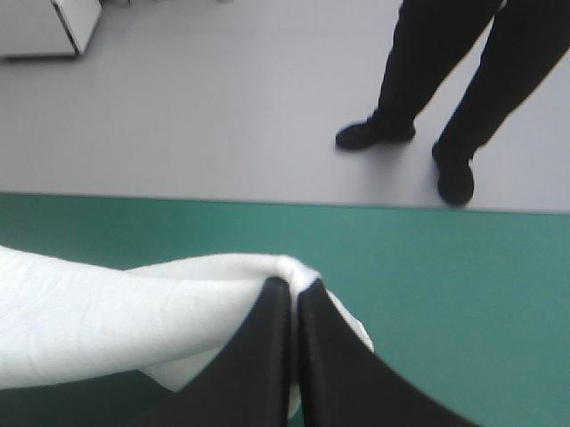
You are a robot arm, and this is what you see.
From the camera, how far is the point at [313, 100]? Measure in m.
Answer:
1.825 metres.
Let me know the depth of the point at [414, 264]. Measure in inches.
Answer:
17.8 inches.
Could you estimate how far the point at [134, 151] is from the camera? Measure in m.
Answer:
1.666 metres.
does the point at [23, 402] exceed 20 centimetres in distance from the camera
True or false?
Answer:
True.
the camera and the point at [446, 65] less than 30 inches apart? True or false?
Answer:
False.
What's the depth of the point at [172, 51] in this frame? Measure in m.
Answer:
2.085 metres.
